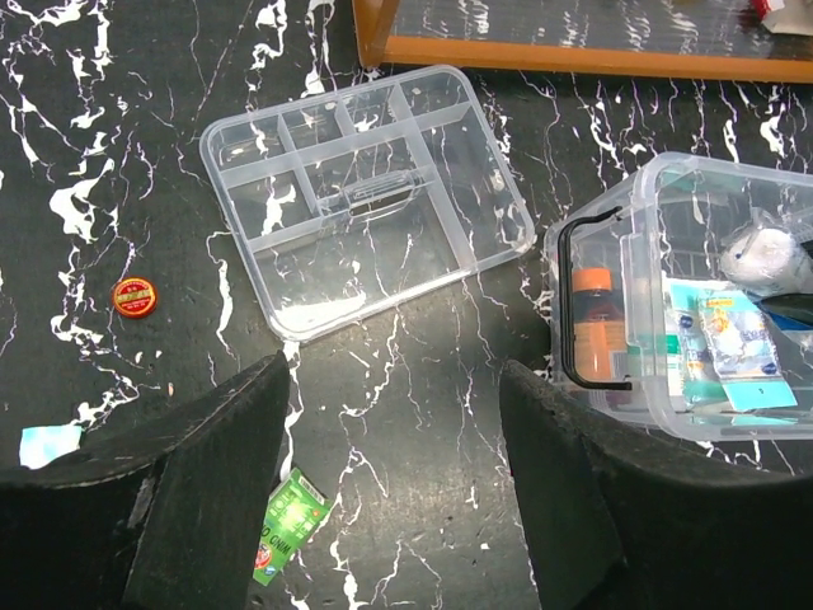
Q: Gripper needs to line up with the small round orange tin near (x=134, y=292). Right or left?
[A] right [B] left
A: [B]
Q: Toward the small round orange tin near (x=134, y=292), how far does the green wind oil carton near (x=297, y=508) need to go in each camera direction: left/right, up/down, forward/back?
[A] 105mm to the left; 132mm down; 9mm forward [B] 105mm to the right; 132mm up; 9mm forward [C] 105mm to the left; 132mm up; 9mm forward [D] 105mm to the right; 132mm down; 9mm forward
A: [C]
